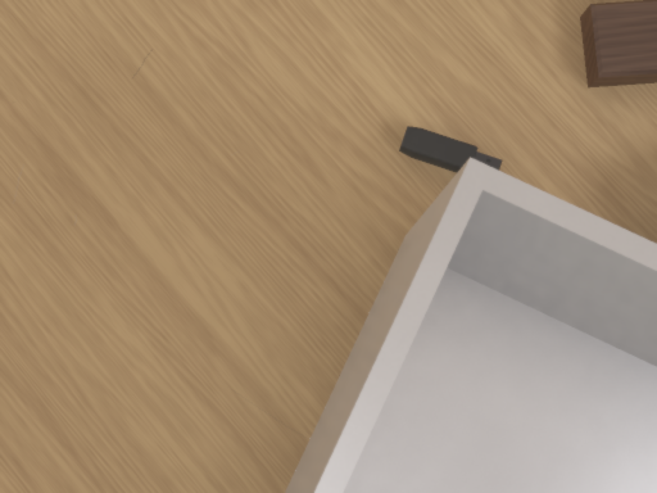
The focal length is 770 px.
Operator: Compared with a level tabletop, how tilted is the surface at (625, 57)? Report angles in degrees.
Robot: 0°
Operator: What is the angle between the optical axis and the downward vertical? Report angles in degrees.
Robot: 6°
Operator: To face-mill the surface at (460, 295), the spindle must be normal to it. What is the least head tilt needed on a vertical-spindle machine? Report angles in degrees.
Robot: 0°
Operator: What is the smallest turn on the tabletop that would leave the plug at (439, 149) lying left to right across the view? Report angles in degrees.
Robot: 19°
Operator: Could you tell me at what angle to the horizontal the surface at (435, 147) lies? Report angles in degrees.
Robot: 0°
